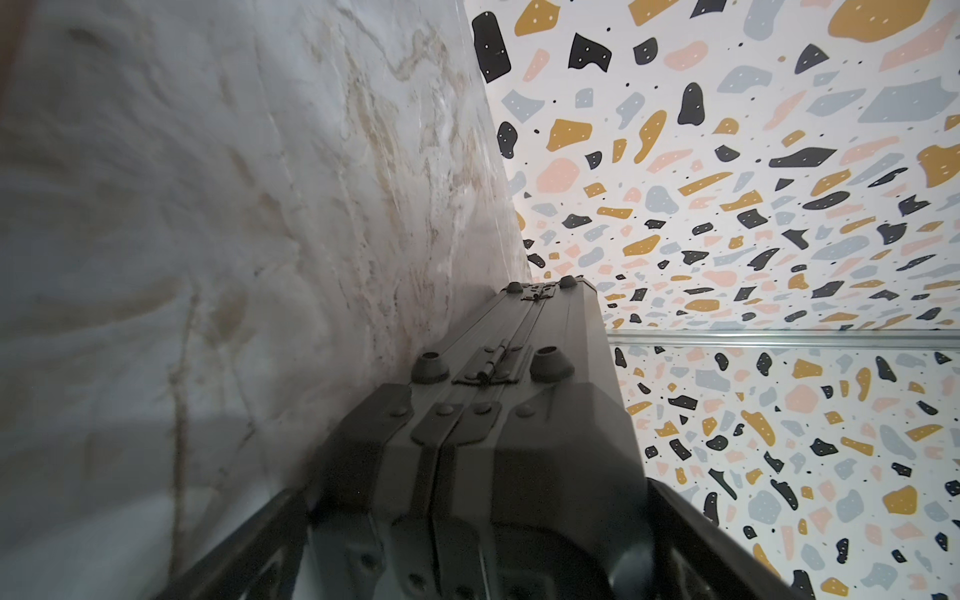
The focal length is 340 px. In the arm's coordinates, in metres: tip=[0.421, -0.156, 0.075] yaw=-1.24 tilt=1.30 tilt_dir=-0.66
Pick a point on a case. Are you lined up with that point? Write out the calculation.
Case: pixel (520, 363)
Going straight down, the gripper lands at: (299, 477)
Error right in the image: about 0.051 m
Error up in the image: about 0.034 m
Image right, in the arm's axes = (cos(yaw), sin(yaw)) = (cos(-1.24), sin(-1.24)) = (0.325, -0.946)
Image up, in the arm's axes = (-sin(yaw), cos(yaw)) = (0.946, 0.325)
Move = error right * image right + error up * image up = 0.051 * (0.325, -0.946) + 0.034 * (0.946, 0.325) = (0.049, -0.037) m
New position = tip + move = (0.421, -0.156) + (0.049, -0.037) = (0.470, -0.193) m
Distance to move = sqrt(0.049^2 + (-0.037)^2) = 0.061 m
Lined up (within 0.02 m)? 0.061 >= 0.02, so no
